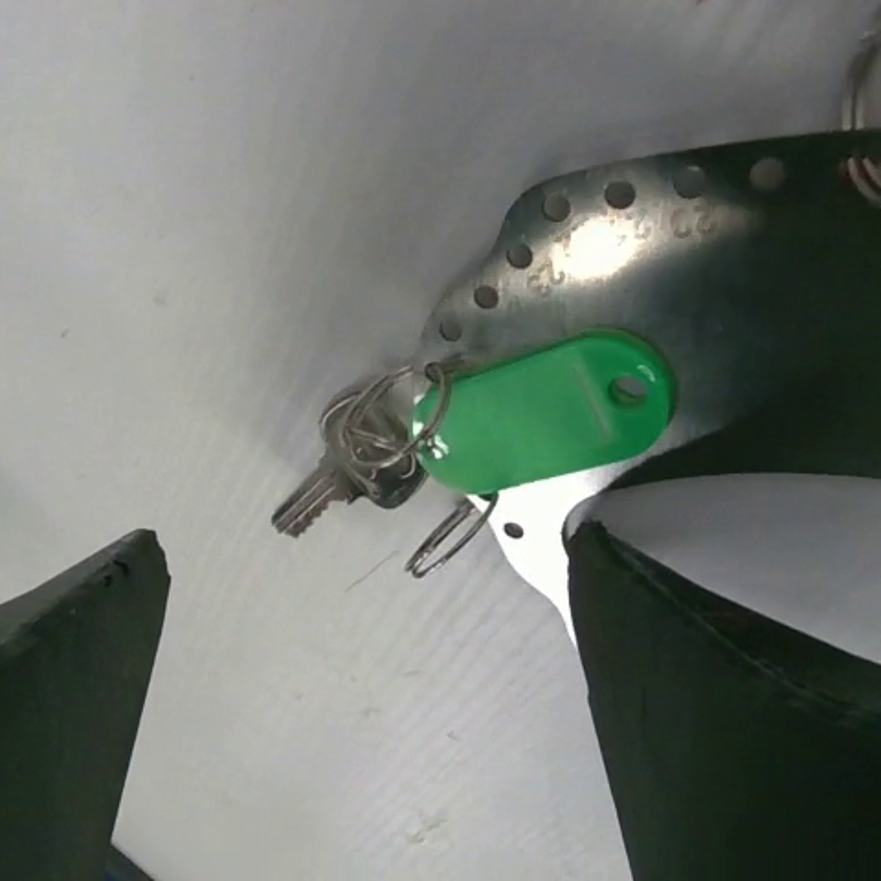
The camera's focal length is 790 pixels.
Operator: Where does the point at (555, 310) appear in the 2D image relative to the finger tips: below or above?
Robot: Above
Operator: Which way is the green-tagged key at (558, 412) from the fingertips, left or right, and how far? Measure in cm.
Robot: Right: 3.1 cm
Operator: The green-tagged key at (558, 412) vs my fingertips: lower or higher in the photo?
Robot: Higher
